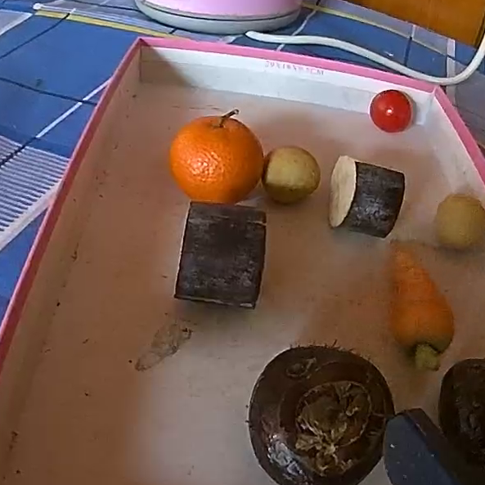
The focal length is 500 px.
With x increasing toward the image's left edge, which of the red cherry tomato at x=392, y=110 or the orange at x=216, y=154 has the larger x?
the orange
If a cursor that belongs on the orange at x=216, y=154 sat on the small yellowish fruit at x=293, y=177 instead, which way would it be off, right or left?
right
To move the view from the red cherry tomato at x=392, y=110 over to the small yellowish fruit at x=293, y=177, should the frame pan right or left?
left
